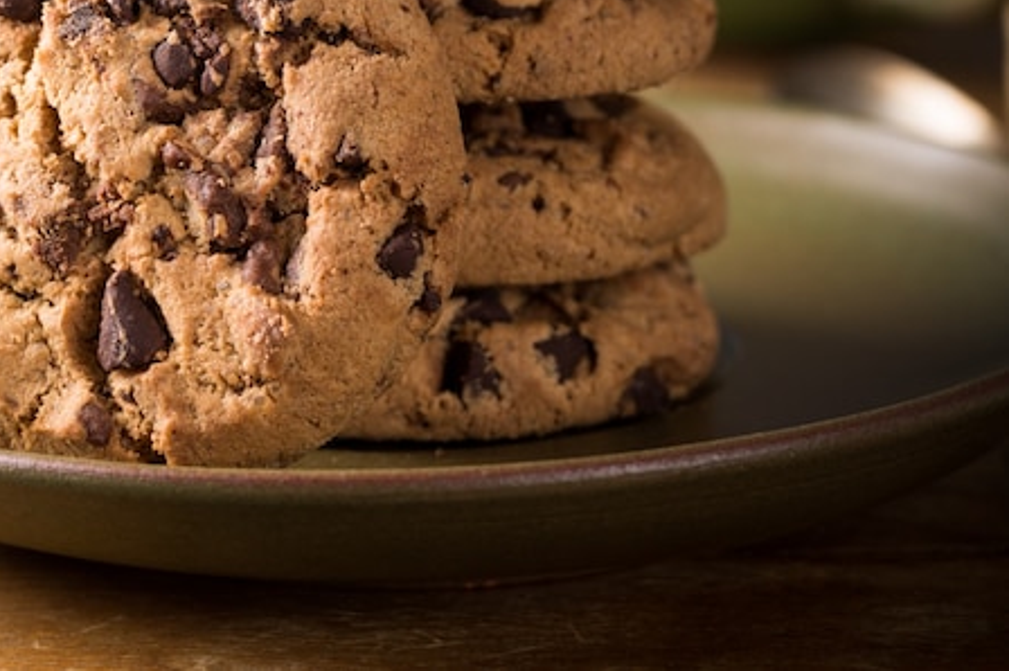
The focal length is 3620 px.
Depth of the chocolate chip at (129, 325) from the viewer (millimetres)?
398 millimetres.
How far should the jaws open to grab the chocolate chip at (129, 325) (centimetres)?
0.7 centimetres.
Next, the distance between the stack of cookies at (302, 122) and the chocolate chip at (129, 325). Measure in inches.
1.2 inches.
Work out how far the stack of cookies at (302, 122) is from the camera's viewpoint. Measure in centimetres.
39.7 centimetres.
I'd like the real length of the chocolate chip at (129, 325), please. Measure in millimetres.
11 millimetres.
